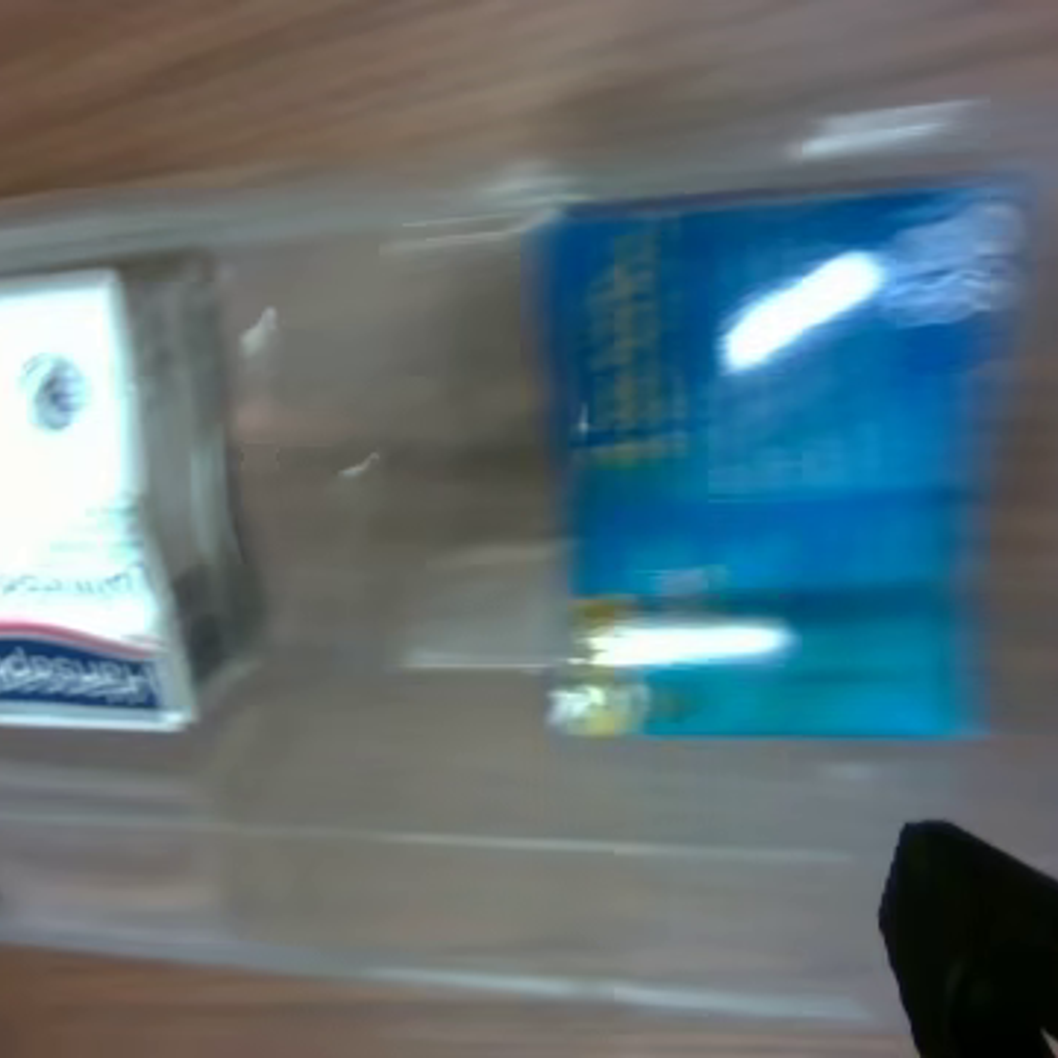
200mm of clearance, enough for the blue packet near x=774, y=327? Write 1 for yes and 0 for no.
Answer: 1
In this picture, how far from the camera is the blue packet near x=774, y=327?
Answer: Roughly 17.7cm
